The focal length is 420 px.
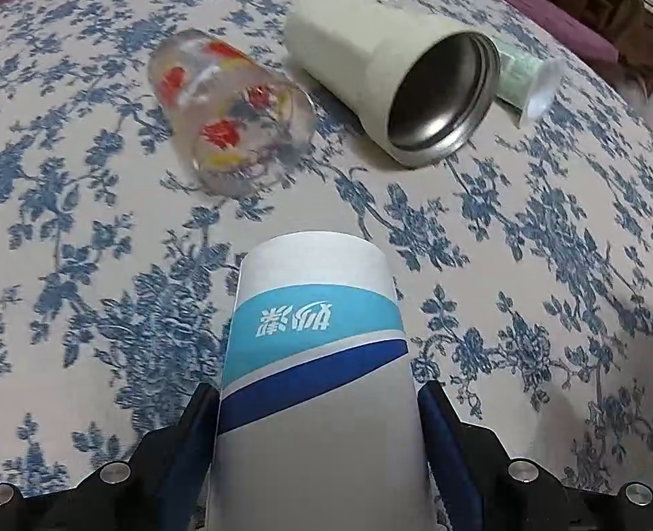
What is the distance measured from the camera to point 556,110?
1.115 ft

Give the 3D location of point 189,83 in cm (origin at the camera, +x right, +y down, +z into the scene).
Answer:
(-6.6, -8.9, 18.1)

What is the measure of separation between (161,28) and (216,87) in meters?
0.235

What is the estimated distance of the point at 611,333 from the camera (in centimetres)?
20.0

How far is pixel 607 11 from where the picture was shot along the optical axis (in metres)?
0.927

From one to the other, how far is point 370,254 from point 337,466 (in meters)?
0.064

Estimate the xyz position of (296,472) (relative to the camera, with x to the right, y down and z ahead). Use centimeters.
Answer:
(-0.6, 4.5, 8.2)

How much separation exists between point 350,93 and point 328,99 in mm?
61

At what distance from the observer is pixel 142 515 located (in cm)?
6.4

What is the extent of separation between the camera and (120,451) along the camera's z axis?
5.28 inches

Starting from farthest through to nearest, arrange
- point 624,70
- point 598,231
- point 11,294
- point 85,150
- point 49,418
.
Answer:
point 624,70, point 598,231, point 85,150, point 11,294, point 49,418

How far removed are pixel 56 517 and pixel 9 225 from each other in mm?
189

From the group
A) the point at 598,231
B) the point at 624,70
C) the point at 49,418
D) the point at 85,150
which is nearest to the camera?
the point at 49,418

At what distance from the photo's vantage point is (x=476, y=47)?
210 mm

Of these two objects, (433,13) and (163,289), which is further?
(433,13)

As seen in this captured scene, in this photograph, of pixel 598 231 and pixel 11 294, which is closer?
pixel 11 294

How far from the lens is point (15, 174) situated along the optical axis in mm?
203

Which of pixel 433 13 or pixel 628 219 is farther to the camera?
pixel 433 13

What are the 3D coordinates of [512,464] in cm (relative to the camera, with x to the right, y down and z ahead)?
(4.0, 4.2, 7.5)

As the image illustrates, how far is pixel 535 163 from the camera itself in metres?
0.278

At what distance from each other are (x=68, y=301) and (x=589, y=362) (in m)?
0.262

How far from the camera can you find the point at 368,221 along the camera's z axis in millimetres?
217

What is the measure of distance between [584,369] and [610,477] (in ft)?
0.197
